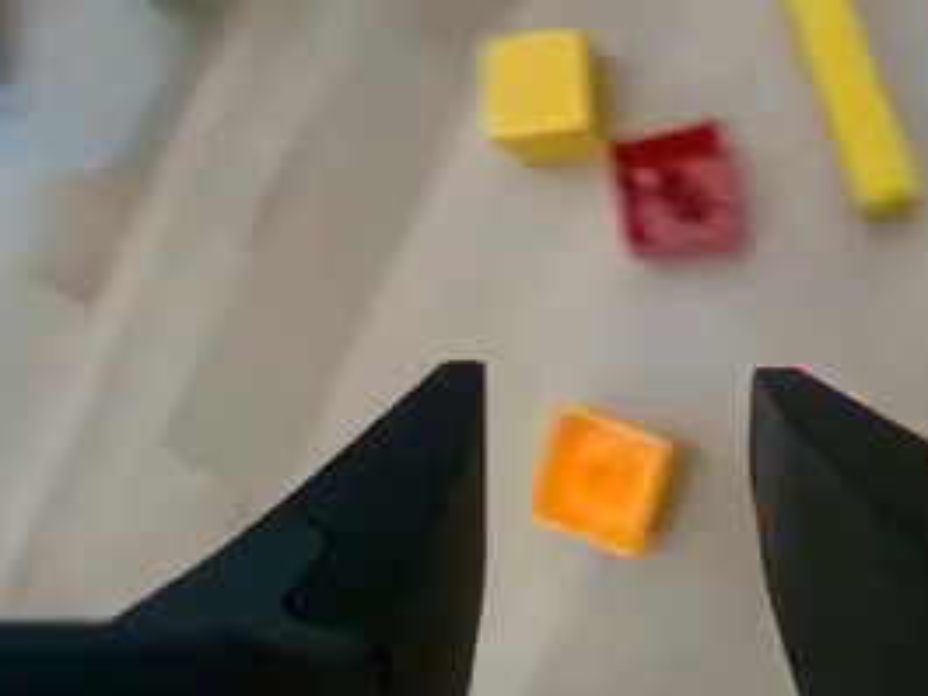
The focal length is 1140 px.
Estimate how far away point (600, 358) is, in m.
0.328
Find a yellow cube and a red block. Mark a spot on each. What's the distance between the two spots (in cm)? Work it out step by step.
Yellow cube: pixel (541, 96), depth ≈ 31.4 cm
Red block: pixel (677, 190), depth ≈ 30.8 cm
Gap across the image ≈ 4.5 cm
Depth gap = 31.4 - 30.8 = 0.6 cm
Straight-line distance = sqrt(gap across the image^2 + depth gap^2) = sqrt(4.5^2 + 0.6^2) = 4.5 cm
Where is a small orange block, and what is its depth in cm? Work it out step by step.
Position in the image: (604, 477)
Edge pixels: (537, 466), (673, 500)
Size in pixels = sqrt((673 - 537)^2 + (500 - 466)^2) = 140 px
Real size ≈ 3.7 cm
Distance = focal length * real size / size in pixels = 1140 * 3.7 / 140 = 30.1 cm
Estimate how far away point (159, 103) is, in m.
0.392
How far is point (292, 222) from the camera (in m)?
0.368
